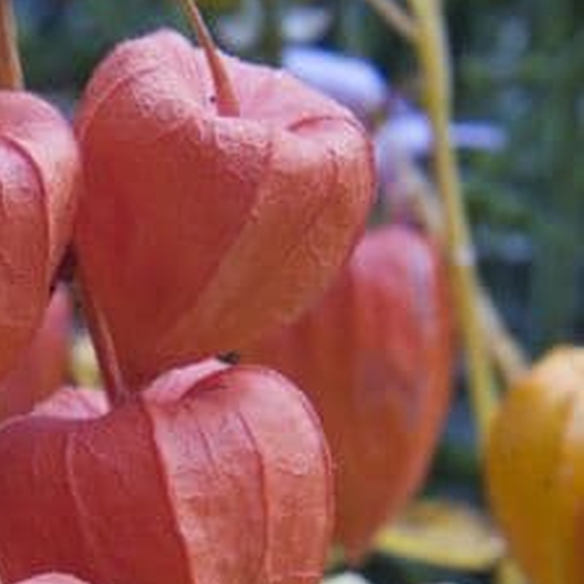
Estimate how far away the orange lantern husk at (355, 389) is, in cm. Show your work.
Endpoints: (363, 235), (363, 553)
Physical size ~ 5.6 cm
Size in the image = 553 - 235 = 318 px
Focal length ~ 6250 px
Distance from the camera = focal length * physical size / size in the image = 6250 * 5.6 / 318 = 110.1 cm
